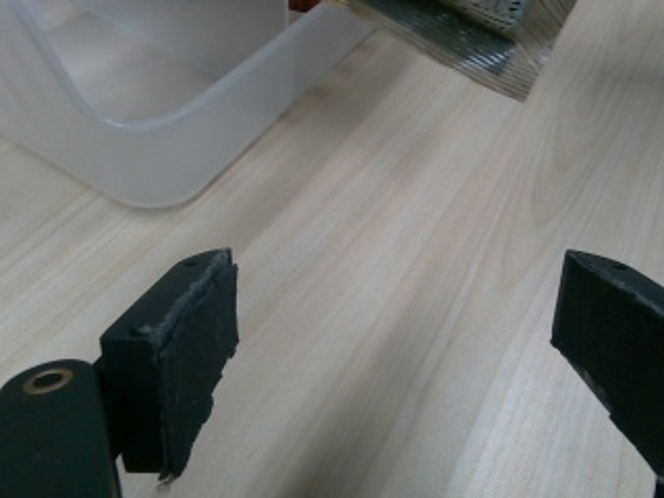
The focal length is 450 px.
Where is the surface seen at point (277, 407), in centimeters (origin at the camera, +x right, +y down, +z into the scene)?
(-1.7, 5.0, 14.4)

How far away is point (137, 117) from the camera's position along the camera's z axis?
20.4cm

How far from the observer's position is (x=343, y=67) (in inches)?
9.63

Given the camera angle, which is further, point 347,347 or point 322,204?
point 322,204

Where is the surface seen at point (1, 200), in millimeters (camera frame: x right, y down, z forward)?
(-123, -18, 173)

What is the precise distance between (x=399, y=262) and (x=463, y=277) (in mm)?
27

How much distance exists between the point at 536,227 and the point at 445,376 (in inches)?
3.42

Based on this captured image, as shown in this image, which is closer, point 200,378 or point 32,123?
point 200,378

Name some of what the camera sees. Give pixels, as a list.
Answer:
- clear tub (140, 133)

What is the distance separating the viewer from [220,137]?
0.551 ft

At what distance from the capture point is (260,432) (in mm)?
139

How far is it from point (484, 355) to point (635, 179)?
0.141 m

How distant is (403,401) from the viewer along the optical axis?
0.489 ft

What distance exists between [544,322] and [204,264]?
14.0cm

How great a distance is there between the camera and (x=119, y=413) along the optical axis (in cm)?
6.4

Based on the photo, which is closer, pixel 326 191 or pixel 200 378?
pixel 200 378

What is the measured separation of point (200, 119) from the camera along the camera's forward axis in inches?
5.81

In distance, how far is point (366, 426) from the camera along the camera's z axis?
143 millimetres
